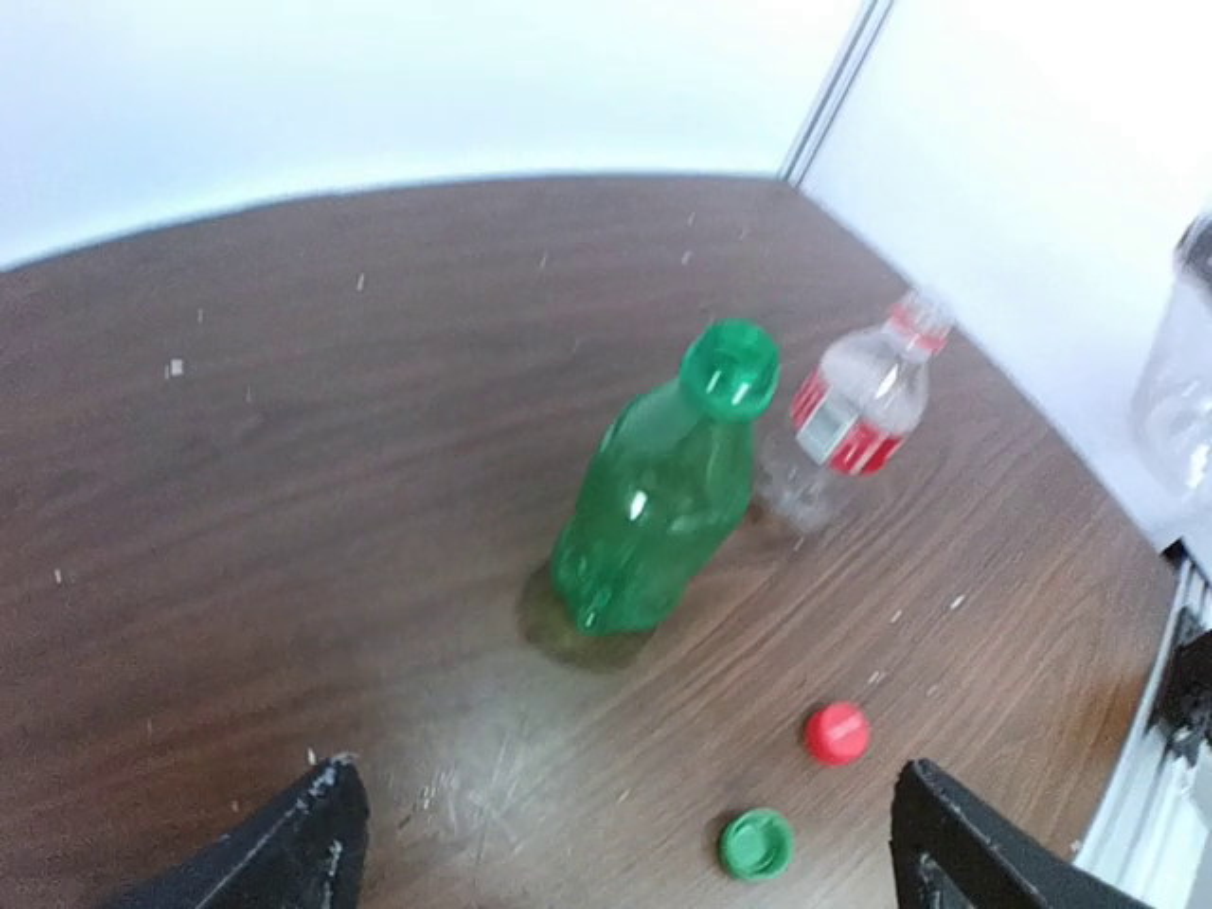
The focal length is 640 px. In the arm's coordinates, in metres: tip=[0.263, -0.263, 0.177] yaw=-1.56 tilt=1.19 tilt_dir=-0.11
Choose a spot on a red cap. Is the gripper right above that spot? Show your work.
Red cap: at (839, 730)
Where the gripper would land: (503, 886)
Offset right in the picture ≈ 0.153 m
Offset up in the picture ≈ 0.077 m
Picture right, in the arm's axes = (cos(yaw), sin(yaw)) = (cos(-1.56), sin(-1.56)) = (0.011, -1.000)
Picture up, in the arm's axes = (-sin(yaw), cos(yaw)) = (1.000, 0.011)
Move = offset right * picture right + offset up * picture up = 0.153 * (0.011, -1.000) + 0.077 * (1.000, 0.011) = (0.079, -0.152) m
New position = tip + move = (0.263, -0.263) + (0.079, -0.152) = (0.342, -0.415) m
Distance to move = sqrt(0.079^2 + (-0.152)^2) = 0.171 m
Lined up (within 0.02 m)? 0.171 >= 0.02, so no
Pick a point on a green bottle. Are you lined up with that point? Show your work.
Green bottle: at (667, 487)
Where the gripper would land: (503, 886)
Offset right in the picture ≈ 0.027 m
Offset up in the picture ≈ 0.118 m
Picture right, in the arm's axes = (cos(yaw), sin(yaw)) = (cos(-1.56), sin(-1.56)) = (0.011, -1.000)
Picture up, in the arm's axes = (-sin(yaw), cos(yaw)) = (1.000, 0.011)
Move = offset right * picture right + offset up * picture up = 0.027 * (0.011, -1.000) + 0.118 * (1.000, 0.011) = (0.118, -0.026) m
New position = tip + move = (0.263, -0.263) + (0.118, -0.026) = (0.381, -0.289) m
Distance to move = sqrt(0.118^2 + (-0.026)^2) = 0.121 m
Lined up (within 0.02 m)? 0.121 >= 0.02, so no
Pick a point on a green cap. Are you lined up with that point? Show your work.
Green cap: at (760, 841)
Where the gripper would land: (503, 886)
Offset right in the picture ≈ 0.110 m
Offset up in the picture ≈ 0.025 m
Picture right, in the arm's axes = (cos(yaw), sin(yaw)) = (cos(-1.56), sin(-1.56)) = (0.011, -1.000)
Picture up, in the arm's axes = (-sin(yaw), cos(yaw)) = (1.000, 0.011)
Move = offset right * picture right + offset up * picture up = 0.110 * (0.011, -1.000) + 0.025 * (1.000, 0.011) = (0.026, -0.110) m
New position = tip + move = (0.263, -0.263) + (0.026, -0.110) = (0.289, -0.373) m
Distance to move = sqrt(0.026^2 + (-0.110)^2) = 0.113 m
Lined up (within 0.02 m)? 0.113 >= 0.02, so no
